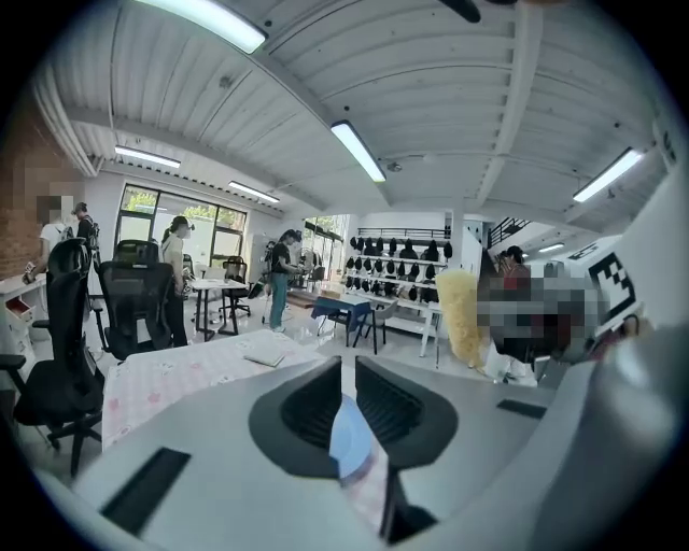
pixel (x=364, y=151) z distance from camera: 1.5 m.
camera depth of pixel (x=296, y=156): 2.2 m.
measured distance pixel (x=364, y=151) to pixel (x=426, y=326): 2.4 m.
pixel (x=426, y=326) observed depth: 2.1 m.
